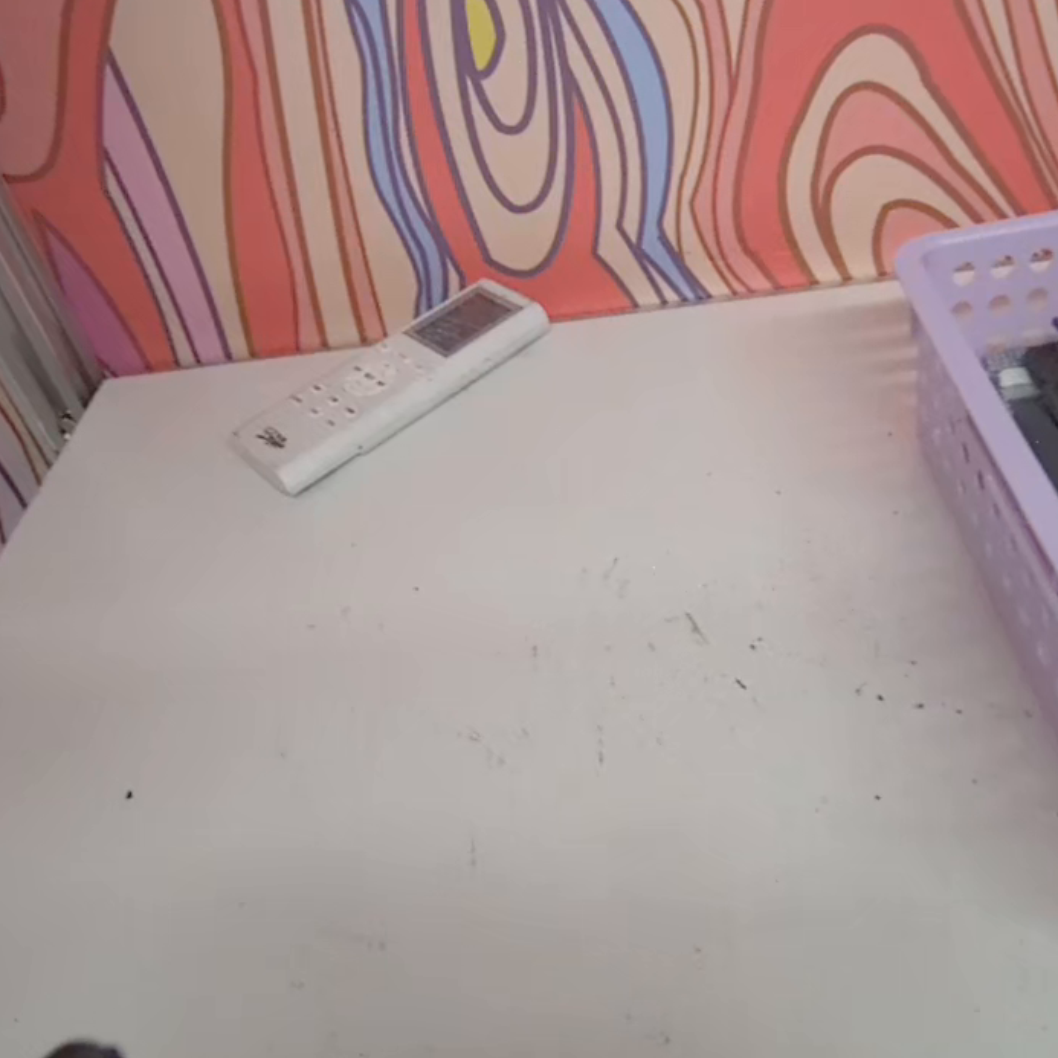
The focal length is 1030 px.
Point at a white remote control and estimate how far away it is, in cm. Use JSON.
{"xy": [490, 322], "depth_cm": 51.1}
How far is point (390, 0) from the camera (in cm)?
48.1
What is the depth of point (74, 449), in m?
0.52
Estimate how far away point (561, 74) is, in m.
0.50
